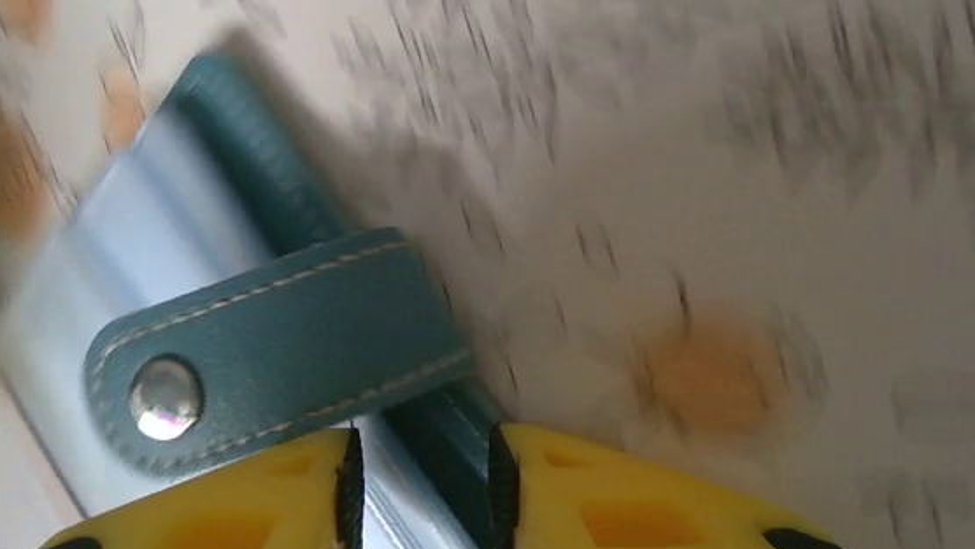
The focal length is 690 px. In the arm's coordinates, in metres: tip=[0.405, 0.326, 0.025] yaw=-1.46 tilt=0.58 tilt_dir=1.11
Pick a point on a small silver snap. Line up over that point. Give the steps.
Small silver snap: at (165, 399)
Going straight down, the gripper lands at: (451, 433)
Gap right in the picture: about -0.038 m
Gap up in the picture: about 0.005 m
Picture right, in the arm's axes = (cos(yaw), sin(yaw)) = (cos(-1.46), sin(-1.46)) = (0.111, -0.994)
Picture up, in the arm's axes = (-sin(yaw), cos(yaw)) = (0.994, 0.111)
Move = gap right * picture right + gap up * picture up = -0.038 * (0.111, -0.994) + 0.005 * (0.994, 0.111) = (0.001, 0.038) m
New position = tip + move = (0.405, 0.326) + (0.001, 0.038) = (0.406, 0.364) m
Distance to move = sqrt(0.001^2 + 0.038^2) = 0.038 m
Lined up already (within 0.02 m)? 0.038 >= 0.02, so no
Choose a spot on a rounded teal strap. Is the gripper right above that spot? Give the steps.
Rounded teal strap: at (291, 346)
Going straight down, the gripper lands at: (451, 433)
Gap right in the picture: about -0.020 m
Gap up in the picture: about 0.013 m
Picture right, in the arm's axes = (cos(yaw), sin(yaw)) = (cos(-1.46), sin(-1.46)) = (0.111, -0.994)
Picture up, in the arm's axes = (-sin(yaw), cos(yaw)) = (0.994, 0.111)
Move = gap right * picture right + gap up * picture up = -0.020 * (0.111, -0.994) + 0.013 * (0.994, 0.111) = (0.011, 0.021) m
New position = tip + move = (0.405, 0.326) + (0.011, 0.021) = (0.416, 0.347) m
Distance to move = sqrt(0.011^2 + 0.021^2) = 0.024 m
Lined up (within 0.02 m)? 0.024 >= 0.02, so no
